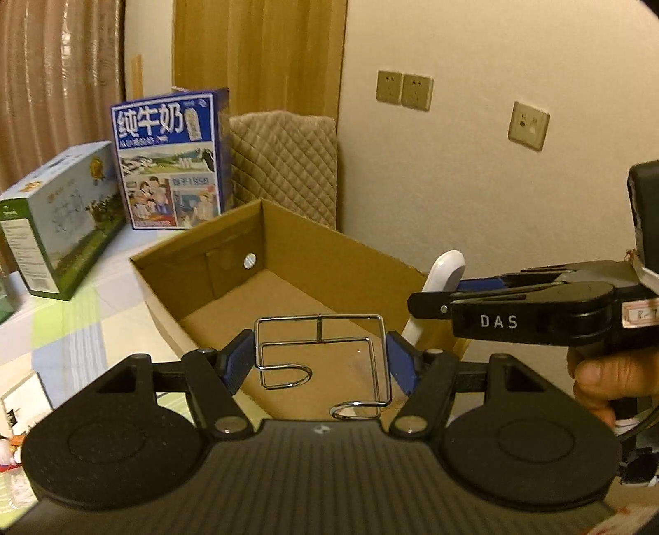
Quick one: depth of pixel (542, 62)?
409 mm.

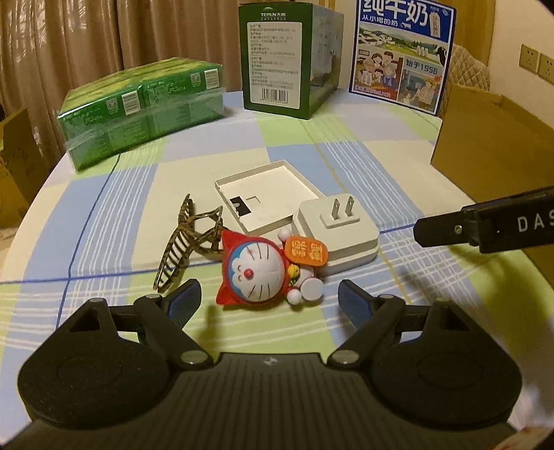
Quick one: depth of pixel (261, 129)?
381 mm.

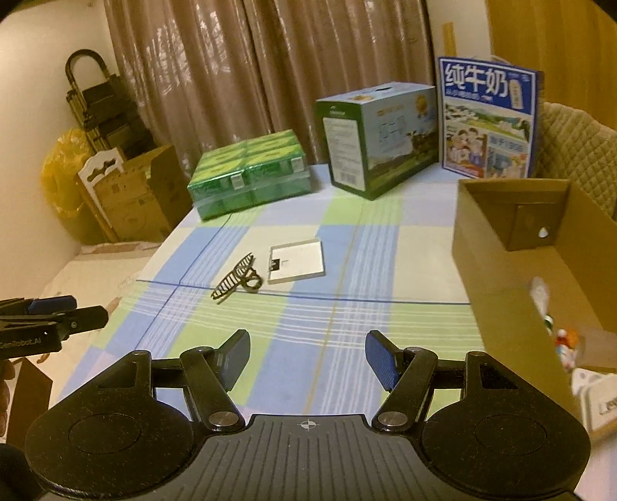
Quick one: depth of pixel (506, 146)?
453 mm.

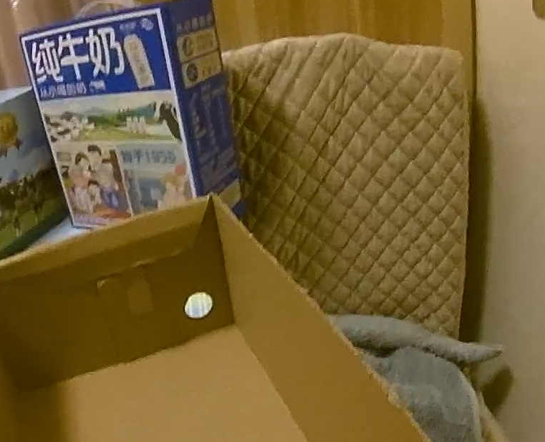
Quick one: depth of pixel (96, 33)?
543 mm.

